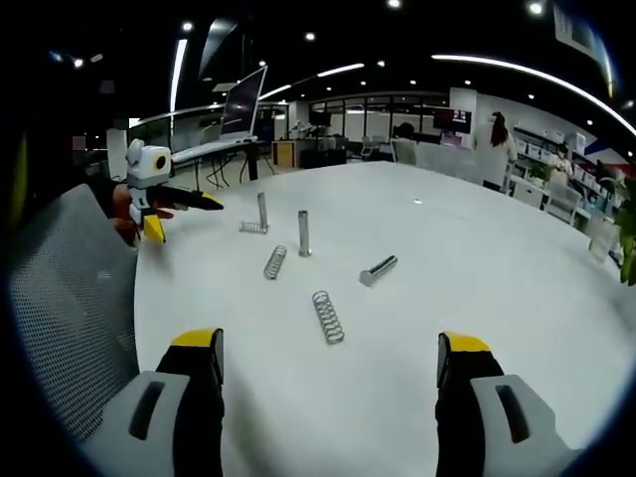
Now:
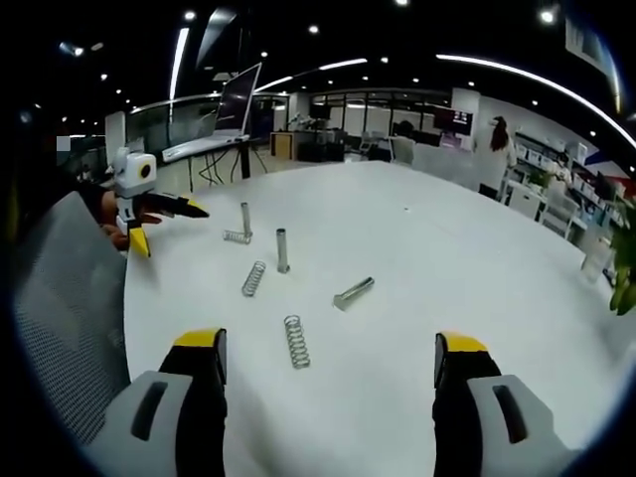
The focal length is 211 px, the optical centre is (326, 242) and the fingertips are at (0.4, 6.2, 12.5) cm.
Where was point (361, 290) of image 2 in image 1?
[385, 268]
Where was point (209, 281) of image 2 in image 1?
[227, 268]
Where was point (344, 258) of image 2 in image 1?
[363, 242]
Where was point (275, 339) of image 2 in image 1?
[302, 317]
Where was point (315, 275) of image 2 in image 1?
[337, 257]
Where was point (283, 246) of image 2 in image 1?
[305, 229]
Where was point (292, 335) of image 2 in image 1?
[322, 311]
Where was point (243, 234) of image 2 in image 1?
[260, 224]
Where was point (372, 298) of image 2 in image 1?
[395, 276]
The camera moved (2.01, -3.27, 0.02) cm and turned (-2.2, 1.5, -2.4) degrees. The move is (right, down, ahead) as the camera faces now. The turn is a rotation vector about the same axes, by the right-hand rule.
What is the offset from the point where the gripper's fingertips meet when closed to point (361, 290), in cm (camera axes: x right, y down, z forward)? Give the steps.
Same point in image 1: (385, 268)
Lens distortion: small
Corrected for the turn = (385, 268) rotated by (2.2, -1.5, 2.4) degrees = (378, 262)
Disparity in y = 262 - 290 = -28 px
Pixels from centre = 262 - 242 = 20 px
Depth = (focal length * move down - pixels from centre * move ahead) / disparity = (211 * (-3.27) - 20 * 0.02) / (-28) = (-689.97 - 0.4) / (-28) = -690.37 / (-28) = 24.7 cm
Right of the camera ~ 4.3 cm
Down from the camera ~ 5.8 cm
Offset = (right, down, depth) - fingertips = (4.3, 5.8, 24.7) - (0.4, 6.2, 12.5) = (3.9, -0.4, 12.2) cm
Is that point where the fingertips would close? no
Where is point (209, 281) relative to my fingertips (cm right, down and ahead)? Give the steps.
Same point in image 1: (227, 268)
Lens distortion: too large to triangulate
Depth ~ 23.8 cm
Right of the camera ~ -15.1 cm
Down from the camera ~ 5.1 cm
Offset = (right, down, depth) - fingertips = (-15.1, 5.1, 23.8) - (0.4, 6.2, 12.5) = (-15.5, -1.1, 11.3) cm
Is that point where the fingertips would close? no
